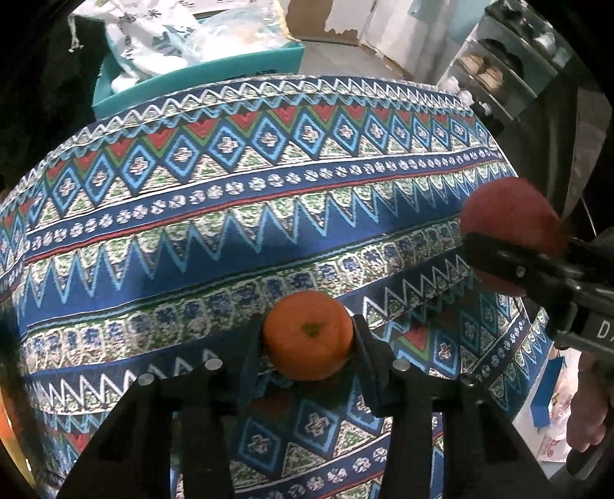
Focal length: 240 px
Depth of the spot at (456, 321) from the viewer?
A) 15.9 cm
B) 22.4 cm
A)
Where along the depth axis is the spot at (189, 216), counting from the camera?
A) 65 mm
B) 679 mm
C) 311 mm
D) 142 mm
D)
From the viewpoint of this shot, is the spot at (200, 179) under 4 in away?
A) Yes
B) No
B)
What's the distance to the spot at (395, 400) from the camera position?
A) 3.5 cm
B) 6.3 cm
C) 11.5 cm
B)
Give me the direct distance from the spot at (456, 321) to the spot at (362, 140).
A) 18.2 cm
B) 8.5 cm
A)
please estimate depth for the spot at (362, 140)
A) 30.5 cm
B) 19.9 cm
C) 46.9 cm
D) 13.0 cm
B)
